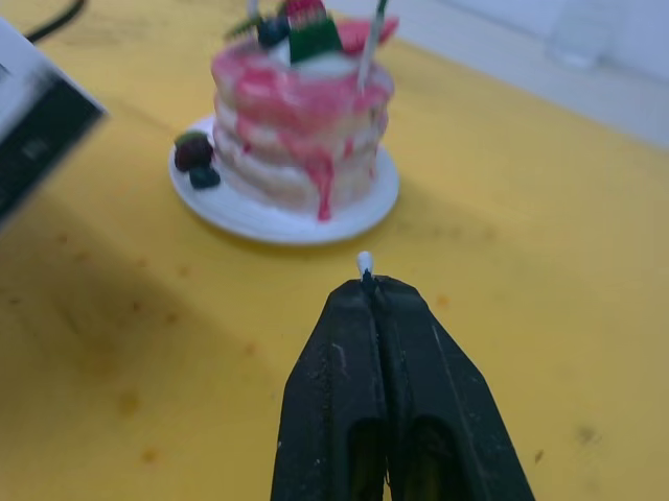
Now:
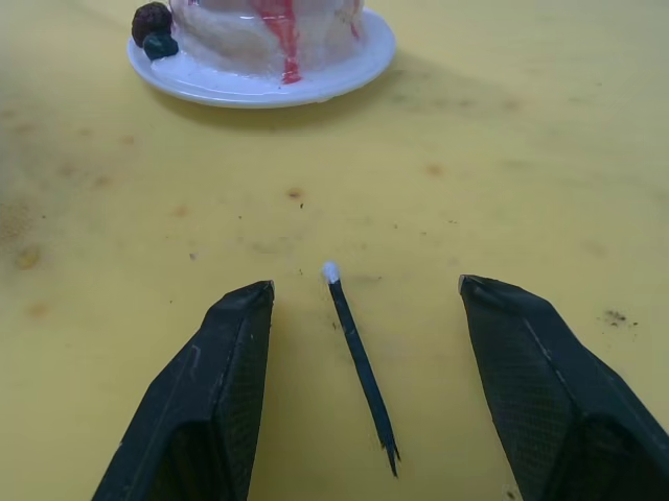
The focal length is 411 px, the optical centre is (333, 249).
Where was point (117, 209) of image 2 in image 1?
[194, 347]
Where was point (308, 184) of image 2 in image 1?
hidden
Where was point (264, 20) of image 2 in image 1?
[308, 173]
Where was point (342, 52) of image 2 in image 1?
[362, 192]
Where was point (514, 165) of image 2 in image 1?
[500, 295]
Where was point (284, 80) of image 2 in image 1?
[319, 219]
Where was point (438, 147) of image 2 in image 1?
[442, 278]
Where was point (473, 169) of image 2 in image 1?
[471, 300]
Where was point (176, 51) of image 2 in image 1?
[218, 182]
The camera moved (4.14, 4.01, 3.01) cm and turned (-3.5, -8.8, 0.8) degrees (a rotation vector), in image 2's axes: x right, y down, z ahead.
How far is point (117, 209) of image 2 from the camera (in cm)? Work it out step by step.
Same point in image 1: (194, 347)
Lens distortion: small
Corrected for the turn = (194, 347) rotated by (3.5, 8.8, -0.8) degrees = (264, 319)
Parallax in x = 264 - 117 = 147 px
Pixels from centre = 264 - 333 = -69 px
Depth = (focal length * move right - pixels from centre * move ahead) / parallax = (411 * 4.14 - (-69) * 3.01) / 147 = (1701.54 - (-207.69)) / 147 = 1909.23 / 147 = 13.0 cm
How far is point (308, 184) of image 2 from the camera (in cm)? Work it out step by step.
Same point in image 1: hidden, so can't triangulate
Estimated depth ≈ 14.0 cm
